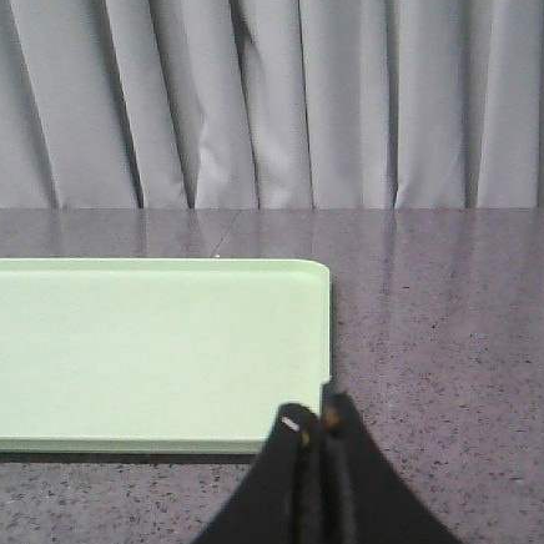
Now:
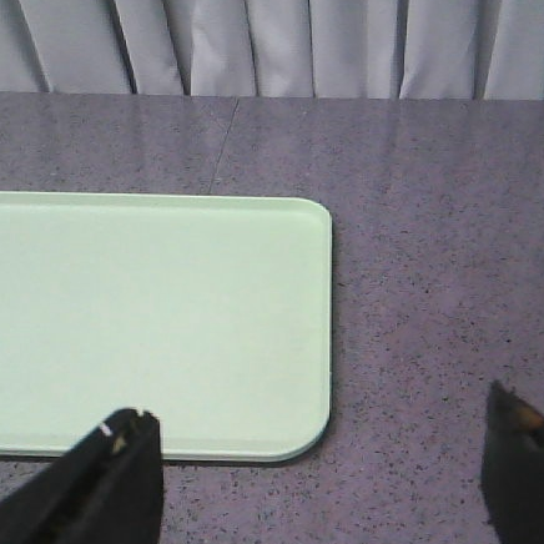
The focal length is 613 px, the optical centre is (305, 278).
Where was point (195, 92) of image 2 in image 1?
[199, 205]
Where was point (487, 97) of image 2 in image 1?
[479, 206]
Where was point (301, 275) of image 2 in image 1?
[298, 315]
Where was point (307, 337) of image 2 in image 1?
[305, 358]
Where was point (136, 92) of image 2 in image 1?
[142, 207]
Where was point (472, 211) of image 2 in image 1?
[475, 274]
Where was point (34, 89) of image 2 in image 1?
[44, 205]
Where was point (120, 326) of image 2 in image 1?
[99, 351]
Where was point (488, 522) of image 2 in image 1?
[529, 509]
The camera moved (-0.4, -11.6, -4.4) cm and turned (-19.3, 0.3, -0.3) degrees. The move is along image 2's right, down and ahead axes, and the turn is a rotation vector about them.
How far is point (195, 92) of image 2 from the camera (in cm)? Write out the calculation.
Match in image 1: (199, 205)
Lens distortion: small
Corrected for the turn = (199, 205) rotated by (19.3, -0.3, 0.3) degrees = (185, -23)
Disparity in y = -23 − 92 = -115 px
Pixels from centre = -23 − 278 = -301 px
Depth = (focal length × move down − pixels from centre × move ahead) ÷ disparity = (613 × (-11.6) − (-301) × (-4.4)) ÷ (-115) = (-7110.8 − 1324.4) ÷ (-115) = -8435.2 ÷ (-115) = 73.3 cm
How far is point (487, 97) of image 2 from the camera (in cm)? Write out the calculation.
Match in image 1: (479, 206)
Lens distortion: small
Corrected for the turn = (479, 206) rotated by (19.3, -0.3, 0.3) degrees = (494, -20)
Disparity in y = -20 − 97 = -117 px
Pixels from centre = -20 − 278 = -298 px
Depth = (focal length × move down − pixels from centre × move ahead) ÷ disparity = (613 × (-11.6) − (-298) × (-4.4)) ÷ (-117) = (-7110.8 − 1311.2) ÷ (-117) = -8422 ÷ (-117) = 72.0 cm
